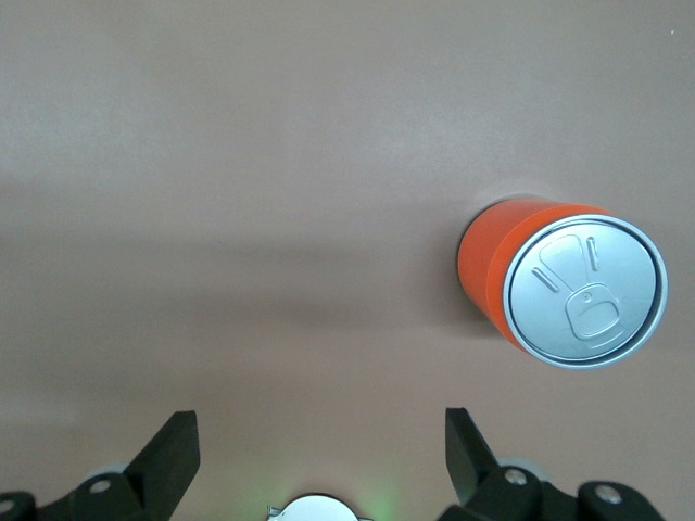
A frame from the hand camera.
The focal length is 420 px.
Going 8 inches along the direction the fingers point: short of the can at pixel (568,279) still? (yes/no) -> Yes
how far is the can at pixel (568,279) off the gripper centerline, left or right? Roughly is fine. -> 24 centimetres to the right
